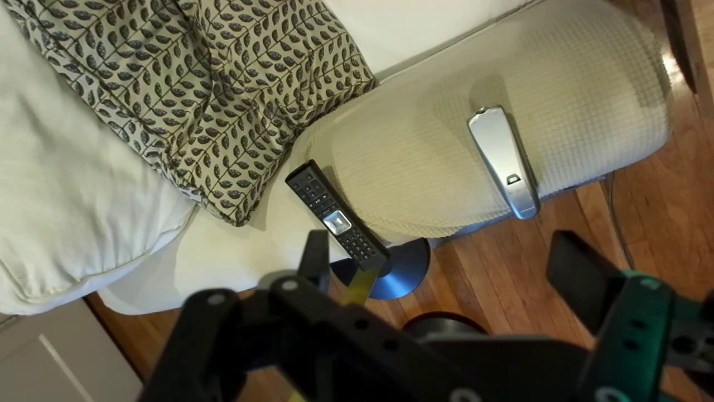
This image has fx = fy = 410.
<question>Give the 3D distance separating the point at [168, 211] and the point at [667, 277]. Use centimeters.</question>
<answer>127.4 centimeters</answer>
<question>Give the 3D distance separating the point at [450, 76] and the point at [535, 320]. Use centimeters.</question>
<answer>99.2 centimeters</answer>
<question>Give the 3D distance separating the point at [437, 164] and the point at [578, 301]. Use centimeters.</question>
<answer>42.1 centimeters</answer>
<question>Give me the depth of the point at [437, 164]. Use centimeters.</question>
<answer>54.9 centimeters</answer>
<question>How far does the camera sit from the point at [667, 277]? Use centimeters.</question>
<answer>113.8 centimeters</answer>
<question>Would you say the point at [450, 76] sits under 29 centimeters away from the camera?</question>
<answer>nope</answer>
